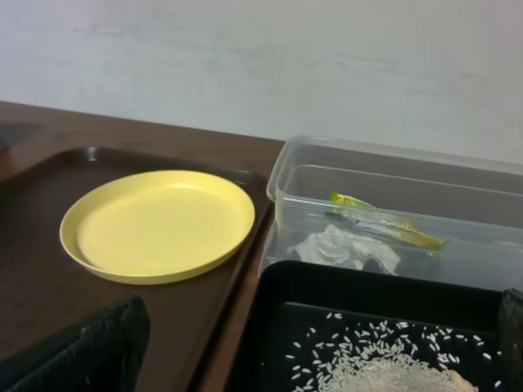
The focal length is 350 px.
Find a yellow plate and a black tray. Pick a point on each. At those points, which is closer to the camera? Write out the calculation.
Yellow plate: at (159, 224), depth ~ 37.8 cm
Black tray: at (36, 292), depth ~ 29.1 cm
Comparison: 29.1 < 37.8
Closer to the camera: black tray
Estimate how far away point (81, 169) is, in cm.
46.2
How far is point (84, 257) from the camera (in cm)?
32.1
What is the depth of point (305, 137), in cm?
37.0
